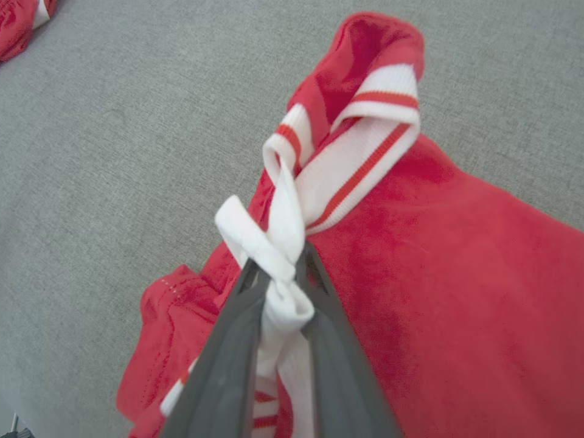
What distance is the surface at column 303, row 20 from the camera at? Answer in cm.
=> Roughly 20.1 cm.
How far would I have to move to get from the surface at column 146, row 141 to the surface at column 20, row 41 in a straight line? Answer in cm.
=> The distance is about 19.3 cm.
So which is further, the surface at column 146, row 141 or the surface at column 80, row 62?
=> It's the surface at column 80, row 62.
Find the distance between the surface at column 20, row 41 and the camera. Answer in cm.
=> 26.2 cm or so.
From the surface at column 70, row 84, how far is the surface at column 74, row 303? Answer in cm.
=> About 16.5 cm, straight-line.
